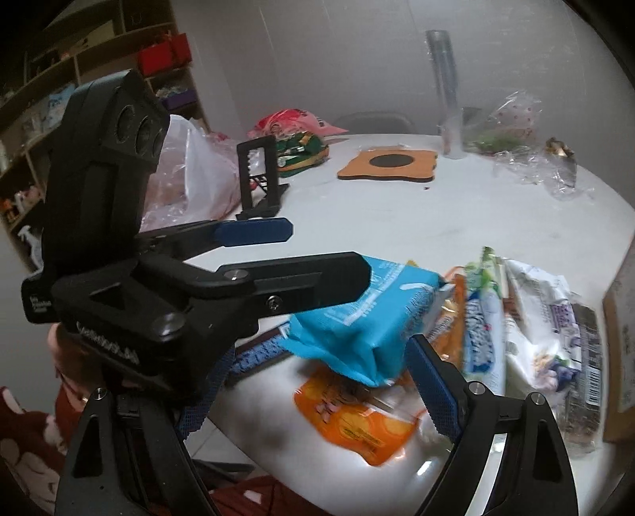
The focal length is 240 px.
Operator: Give me the range from the camera to the spot at column 141, row 114. (Unit: inches) Return JSON.
Robot: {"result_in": 3.1}
Operator: Tell me by how much the spot at column 368, row 155 is farther from the camera than the spot at column 349, row 443. (Unit: inches) Return JSON.
Robot: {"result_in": 15.4}
Operator: Range to the spot at column 447, row 291 in inches? Return JSON.
Robot: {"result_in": 5.3}
Operator: Could you estimate how far the spot at column 203, row 257 is from the camera in inches? Return JSON.
Robot: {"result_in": 13.7}
Operator: depth from camera for the spot at column 336, row 345
(Unit: inches) Return JSON.
Robot: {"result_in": 4.7}
